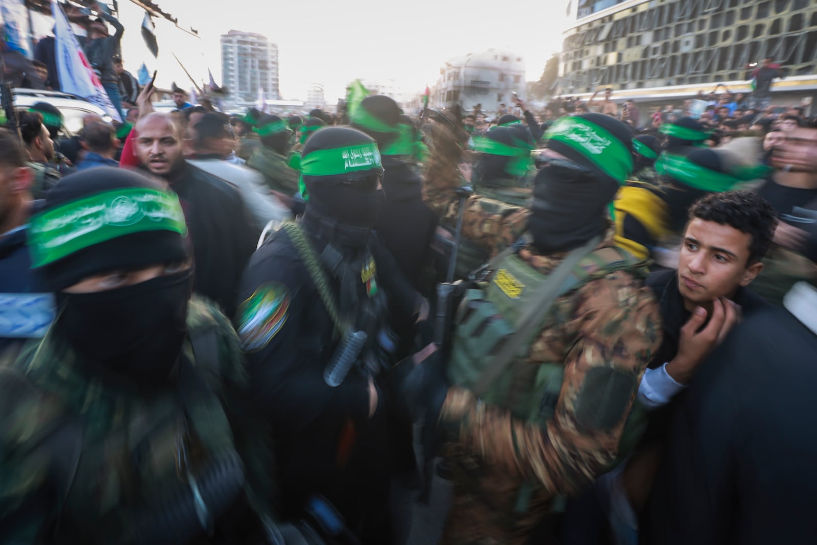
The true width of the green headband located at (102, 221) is 62mm.
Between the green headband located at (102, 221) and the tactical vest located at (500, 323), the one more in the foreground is the green headband.
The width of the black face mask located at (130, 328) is 174mm.
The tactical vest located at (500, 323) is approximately 469mm in width.
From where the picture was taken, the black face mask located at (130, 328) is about 749mm away.
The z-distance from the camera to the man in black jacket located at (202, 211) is 1700mm.
